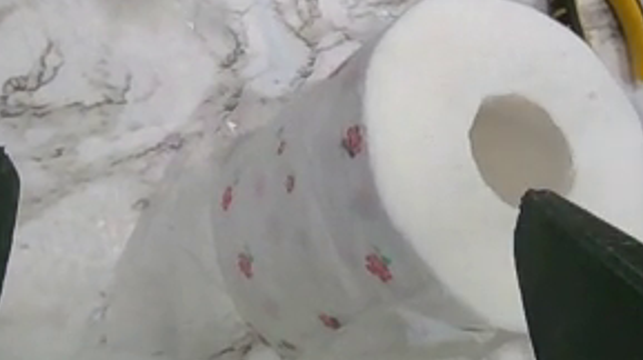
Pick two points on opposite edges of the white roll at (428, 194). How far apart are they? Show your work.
Physical size: about 15.4 cm
Edge pixels: (242, 317), (608, 76)
Size in the image = sqrt((608 - 242)^2 + (317 - 76)^2) = 438 px
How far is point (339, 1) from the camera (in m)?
0.402
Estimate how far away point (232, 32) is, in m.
0.369
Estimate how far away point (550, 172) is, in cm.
27.2
